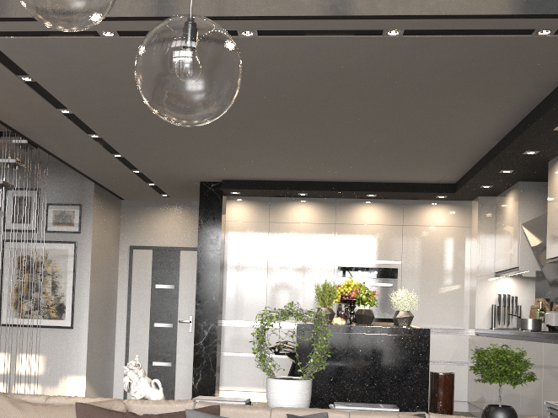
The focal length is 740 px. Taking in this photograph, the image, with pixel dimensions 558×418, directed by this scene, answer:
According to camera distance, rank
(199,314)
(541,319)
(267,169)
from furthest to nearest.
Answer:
1. (199,314)
2. (267,169)
3. (541,319)

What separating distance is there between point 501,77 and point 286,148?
231 centimetres

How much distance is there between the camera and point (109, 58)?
433cm

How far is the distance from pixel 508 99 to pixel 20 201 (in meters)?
5.61

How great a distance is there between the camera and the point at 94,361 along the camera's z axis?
838 cm

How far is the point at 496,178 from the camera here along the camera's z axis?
23.0 feet

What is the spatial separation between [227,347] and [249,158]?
2.40m

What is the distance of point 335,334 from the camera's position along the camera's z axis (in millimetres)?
5015

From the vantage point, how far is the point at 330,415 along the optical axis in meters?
3.00

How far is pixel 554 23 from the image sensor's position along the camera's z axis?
3738mm

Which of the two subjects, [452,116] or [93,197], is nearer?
[452,116]

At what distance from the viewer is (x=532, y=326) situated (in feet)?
21.5

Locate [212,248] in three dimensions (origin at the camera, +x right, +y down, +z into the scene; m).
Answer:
(-0.72, 0.43, 7.99)

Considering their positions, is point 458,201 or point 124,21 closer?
point 124,21

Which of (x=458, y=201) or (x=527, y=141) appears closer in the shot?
(x=527, y=141)

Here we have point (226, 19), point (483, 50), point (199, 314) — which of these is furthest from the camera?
point (199, 314)

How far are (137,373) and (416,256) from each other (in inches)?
209

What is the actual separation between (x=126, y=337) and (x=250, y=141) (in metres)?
4.12

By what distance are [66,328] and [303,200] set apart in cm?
304

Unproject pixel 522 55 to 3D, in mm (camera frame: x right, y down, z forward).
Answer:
(1303, -816, 4167)

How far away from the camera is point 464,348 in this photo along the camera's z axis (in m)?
8.04

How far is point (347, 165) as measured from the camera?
7.09 m

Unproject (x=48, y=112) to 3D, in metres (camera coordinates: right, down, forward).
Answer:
(-1.71, -0.71, 5.49)
